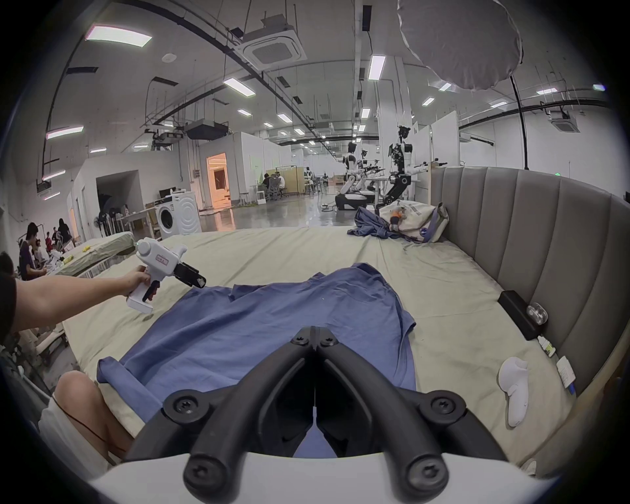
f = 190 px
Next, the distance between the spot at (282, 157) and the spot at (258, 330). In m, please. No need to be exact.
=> 8.4
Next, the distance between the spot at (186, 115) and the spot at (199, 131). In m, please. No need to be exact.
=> 1.3
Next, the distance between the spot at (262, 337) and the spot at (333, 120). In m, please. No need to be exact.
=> 9.1
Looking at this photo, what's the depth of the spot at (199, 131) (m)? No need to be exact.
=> 5.2
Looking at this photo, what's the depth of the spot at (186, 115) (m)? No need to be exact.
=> 5.0
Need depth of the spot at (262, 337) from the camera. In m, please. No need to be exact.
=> 0.3
